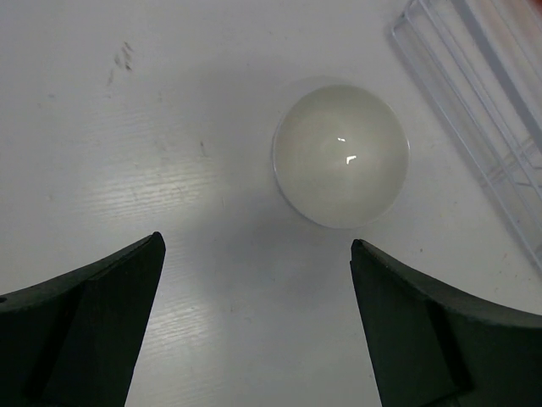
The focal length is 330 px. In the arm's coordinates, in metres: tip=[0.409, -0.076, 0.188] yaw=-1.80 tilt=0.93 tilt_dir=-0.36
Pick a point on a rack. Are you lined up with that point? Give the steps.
Rack: at (497, 126)
Spot straight below the gripper: (235, 229)
Gap right in the image ≈ 0.287 m
Gap up in the image ≈ 0.113 m
Image right, in the arm's axes = (cos(yaw), sin(yaw)) = (cos(-1.80), sin(-1.80)) = (-0.227, -0.974)
Image up, in the arm's axes = (-sin(yaw), cos(yaw)) = (0.974, -0.227)
Move = gap right · image right + gap up · image up = 0.287 · (-0.227, -0.974) + 0.113 · (0.974, -0.227) = (0.045, -0.305) m
Goal = tip + move = (0.409, -0.076) + (0.045, -0.305) = (0.454, -0.381) m
Distance to move = √(0.045² + (-0.305)²) = 0.308 m
Lined up (within 0.02 m)? 0.308 ≥ 0.02, so no
